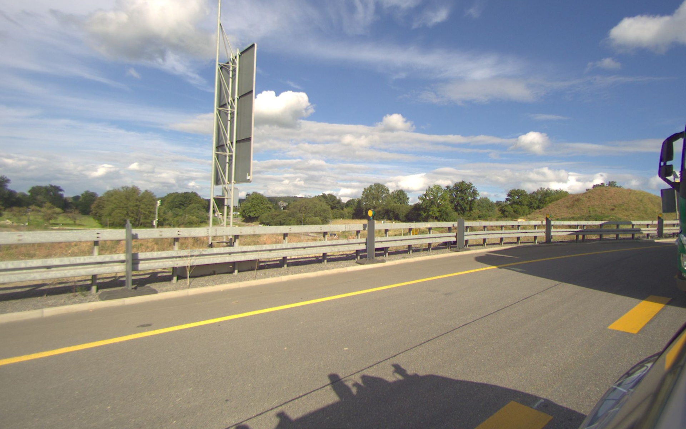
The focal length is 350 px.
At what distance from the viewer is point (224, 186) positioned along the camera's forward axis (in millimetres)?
8543

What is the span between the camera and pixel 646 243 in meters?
17.9

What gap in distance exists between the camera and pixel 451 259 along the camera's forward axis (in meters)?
11.3

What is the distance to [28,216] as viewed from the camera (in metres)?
67.7

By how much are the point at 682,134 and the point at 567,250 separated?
9554 millimetres

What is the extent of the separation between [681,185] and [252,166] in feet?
25.9

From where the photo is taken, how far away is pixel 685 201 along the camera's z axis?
227 inches

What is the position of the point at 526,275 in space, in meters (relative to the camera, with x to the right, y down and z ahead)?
(4.41, 1.48, 8.34)

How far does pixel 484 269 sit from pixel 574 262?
3.50 metres

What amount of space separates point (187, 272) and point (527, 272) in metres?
7.95

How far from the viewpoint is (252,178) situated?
25.7 ft

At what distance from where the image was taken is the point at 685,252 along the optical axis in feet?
18.9

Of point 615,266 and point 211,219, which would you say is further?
point 615,266

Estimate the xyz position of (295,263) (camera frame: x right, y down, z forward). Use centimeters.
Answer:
(-116, 138, 952)

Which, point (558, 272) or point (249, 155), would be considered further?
point (558, 272)

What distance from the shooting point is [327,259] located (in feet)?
33.3

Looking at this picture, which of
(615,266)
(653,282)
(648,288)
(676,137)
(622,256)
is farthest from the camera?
(622,256)

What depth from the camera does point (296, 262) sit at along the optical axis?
9.69 meters

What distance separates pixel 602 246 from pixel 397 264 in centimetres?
1167

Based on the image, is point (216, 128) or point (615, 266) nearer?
point (216, 128)

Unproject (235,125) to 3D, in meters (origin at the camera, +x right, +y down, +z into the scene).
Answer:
(-2.41, -1.92, 8.36)

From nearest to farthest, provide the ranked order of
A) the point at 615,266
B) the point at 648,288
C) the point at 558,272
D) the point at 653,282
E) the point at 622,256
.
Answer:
the point at 648,288
the point at 653,282
the point at 558,272
the point at 615,266
the point at 622,256

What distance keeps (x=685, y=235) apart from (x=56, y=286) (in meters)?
10.9
